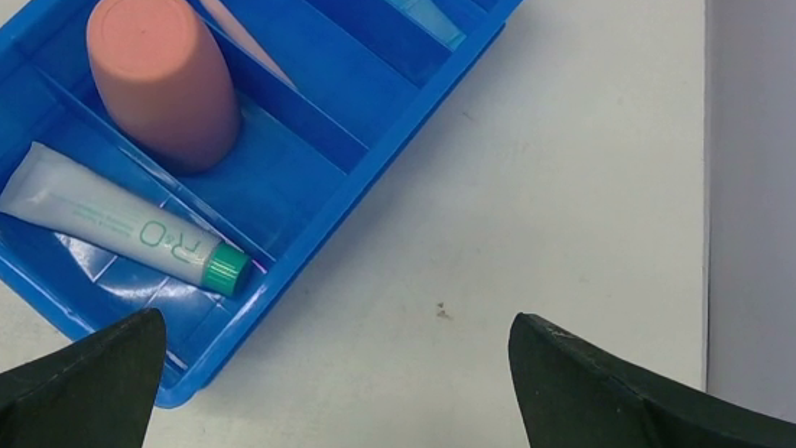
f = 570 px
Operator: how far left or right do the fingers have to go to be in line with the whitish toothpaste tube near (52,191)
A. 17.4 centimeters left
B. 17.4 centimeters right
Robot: A
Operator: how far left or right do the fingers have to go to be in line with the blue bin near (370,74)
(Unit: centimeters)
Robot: 1.9 centimeters right
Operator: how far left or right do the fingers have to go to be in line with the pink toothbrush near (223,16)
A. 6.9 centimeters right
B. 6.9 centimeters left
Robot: B
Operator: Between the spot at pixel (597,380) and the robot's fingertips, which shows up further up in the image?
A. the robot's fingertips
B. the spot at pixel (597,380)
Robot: A
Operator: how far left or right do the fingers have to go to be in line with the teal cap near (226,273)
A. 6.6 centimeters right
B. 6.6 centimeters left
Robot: B
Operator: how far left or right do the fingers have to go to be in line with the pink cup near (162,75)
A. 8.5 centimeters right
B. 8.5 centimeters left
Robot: B
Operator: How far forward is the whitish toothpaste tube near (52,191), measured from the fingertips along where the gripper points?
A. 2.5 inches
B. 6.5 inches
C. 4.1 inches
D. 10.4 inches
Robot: B
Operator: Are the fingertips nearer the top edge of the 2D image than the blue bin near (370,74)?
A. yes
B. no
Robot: B
